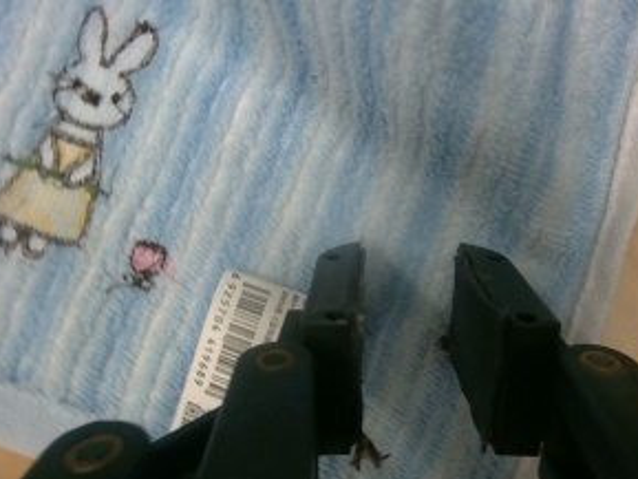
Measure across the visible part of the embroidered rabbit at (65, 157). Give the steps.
Actual span ≈ 5.5 cm
Edges: (22, 249), (119, 44)
Span in the image = √((119 - 22)² + (249 - 44)²) = 227 px
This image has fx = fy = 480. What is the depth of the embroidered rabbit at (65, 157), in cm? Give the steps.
Depth = focal length × actual span / span in the image = 480 × 5.5 / 227 = 11.6 cm
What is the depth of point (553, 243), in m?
0.115
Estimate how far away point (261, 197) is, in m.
0.115
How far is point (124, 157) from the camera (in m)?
0.115
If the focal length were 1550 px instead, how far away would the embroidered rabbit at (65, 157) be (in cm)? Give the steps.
Depth = focal length × actual span / span in the image = 1550 × 5.5 / 227 = 37.6 cm
